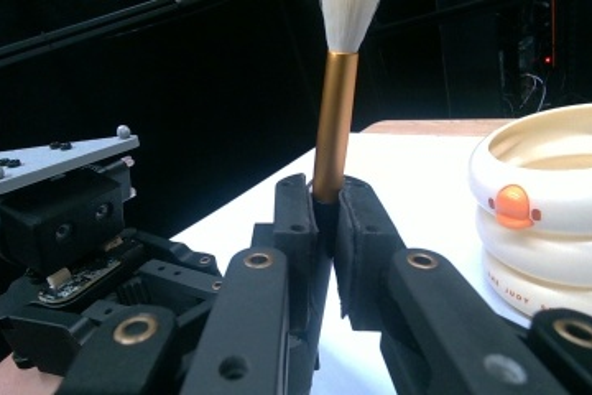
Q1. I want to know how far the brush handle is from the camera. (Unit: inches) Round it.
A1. 4

